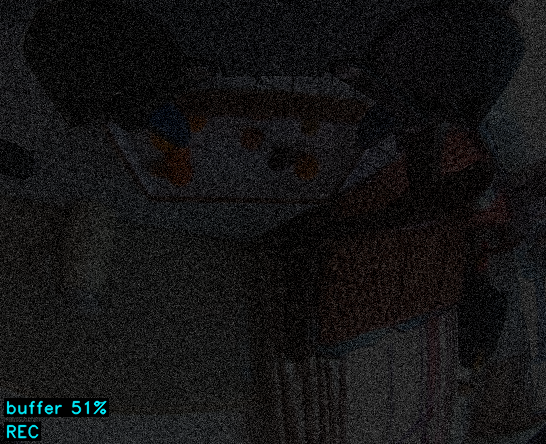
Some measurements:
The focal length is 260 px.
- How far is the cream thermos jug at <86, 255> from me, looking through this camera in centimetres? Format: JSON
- {"value_cm": 45.5}
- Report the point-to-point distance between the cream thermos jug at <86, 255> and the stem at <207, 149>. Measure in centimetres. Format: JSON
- {"value_cm": 38.6}
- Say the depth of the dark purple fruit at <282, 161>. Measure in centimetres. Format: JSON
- {"value_cm": 36.5}
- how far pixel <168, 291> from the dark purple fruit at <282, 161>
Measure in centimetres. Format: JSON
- {"value_cm": 53.5}
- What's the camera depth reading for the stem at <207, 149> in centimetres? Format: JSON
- {"value_cm": 37.5}
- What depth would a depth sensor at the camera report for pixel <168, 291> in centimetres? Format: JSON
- {"value_cm": 66.5}
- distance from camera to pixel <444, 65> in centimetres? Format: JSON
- {"value_cm": 4.8}
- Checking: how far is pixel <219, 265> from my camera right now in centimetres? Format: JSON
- {"value_cm": 78.6}
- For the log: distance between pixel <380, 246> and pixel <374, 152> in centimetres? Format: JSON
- {"value_cm": 56.5}
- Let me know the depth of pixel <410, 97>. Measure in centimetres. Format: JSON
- {"value_cm": 7.2}
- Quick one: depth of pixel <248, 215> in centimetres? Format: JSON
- {"value_cm": 62.9}
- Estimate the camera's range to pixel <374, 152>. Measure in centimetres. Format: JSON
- {"value_cm": 39.9}
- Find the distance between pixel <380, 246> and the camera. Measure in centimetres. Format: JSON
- {"value_cm": 86.4}
